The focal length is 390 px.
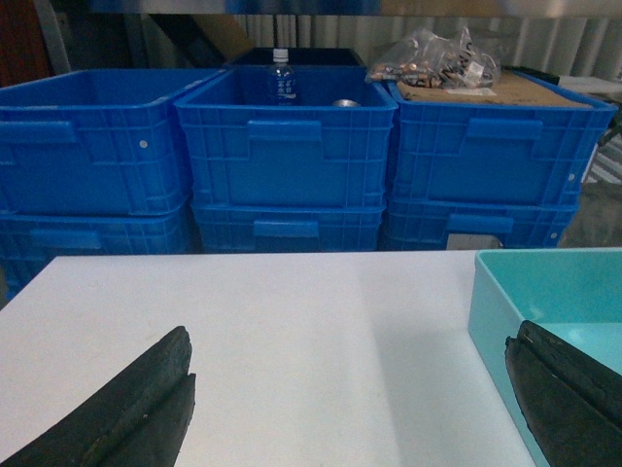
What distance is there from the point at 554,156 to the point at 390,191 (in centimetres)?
25.6

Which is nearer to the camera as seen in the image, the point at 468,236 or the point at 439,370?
the point at 439,370

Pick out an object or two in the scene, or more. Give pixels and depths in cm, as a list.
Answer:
- white bench (293,332): 45.7 cm

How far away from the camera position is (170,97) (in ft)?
1.796

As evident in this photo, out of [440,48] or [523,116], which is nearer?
[523,116]

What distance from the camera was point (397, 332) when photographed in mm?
455

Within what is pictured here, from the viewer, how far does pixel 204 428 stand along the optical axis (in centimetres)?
35.0

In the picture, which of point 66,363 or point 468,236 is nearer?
point 66,363

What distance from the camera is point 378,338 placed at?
447 mm

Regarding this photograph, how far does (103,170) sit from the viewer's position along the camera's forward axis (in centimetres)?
54.9

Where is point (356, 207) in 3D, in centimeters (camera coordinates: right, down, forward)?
(5.8, -5.7, 62.5)

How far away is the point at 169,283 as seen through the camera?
53.8 cm

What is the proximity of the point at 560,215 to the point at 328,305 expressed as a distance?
43.5 centimetres

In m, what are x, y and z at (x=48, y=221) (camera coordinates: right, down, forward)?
(-0.405, -0.033, 0.585)

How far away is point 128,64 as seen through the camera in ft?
3.635

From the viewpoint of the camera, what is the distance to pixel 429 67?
0.751 meters

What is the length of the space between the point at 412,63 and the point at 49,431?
0.812 metres

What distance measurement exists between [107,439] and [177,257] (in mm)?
551
